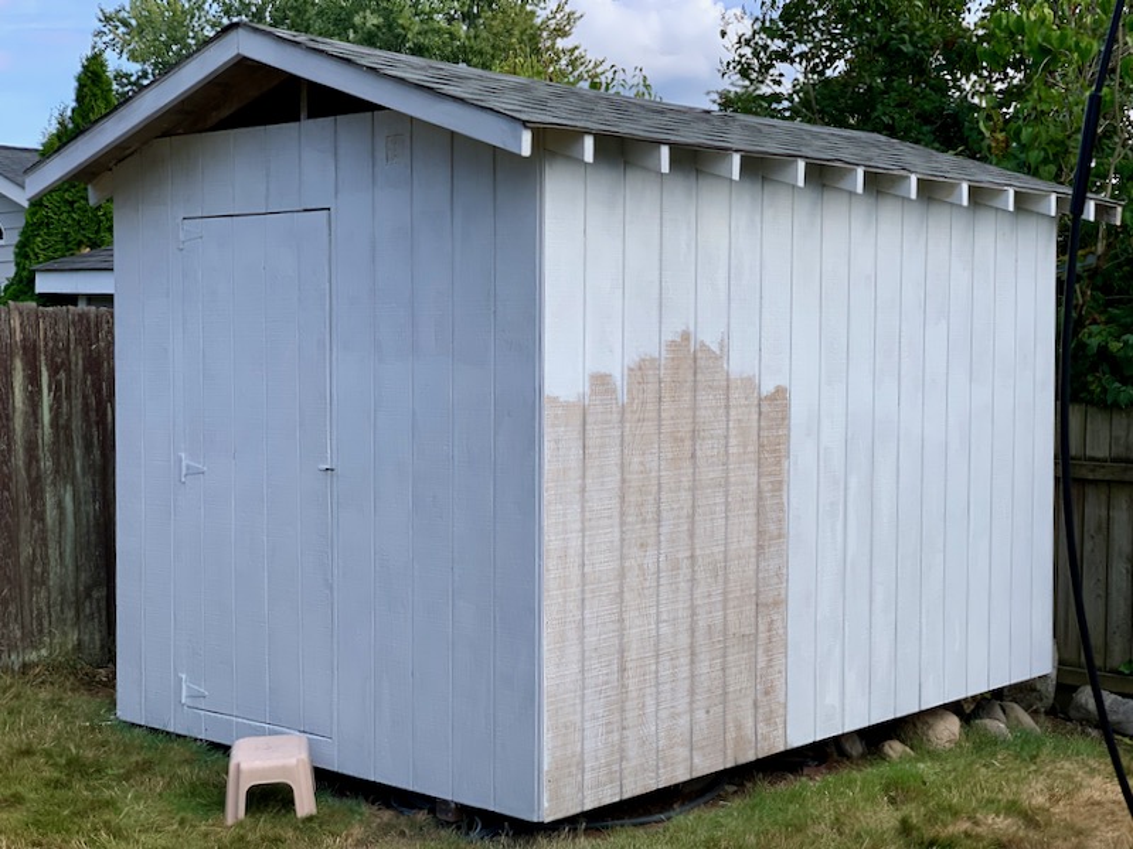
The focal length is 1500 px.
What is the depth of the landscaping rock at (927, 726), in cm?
699.2
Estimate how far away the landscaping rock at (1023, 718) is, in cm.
753.5
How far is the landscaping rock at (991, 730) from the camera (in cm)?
719.9
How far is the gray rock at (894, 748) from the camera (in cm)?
675.0
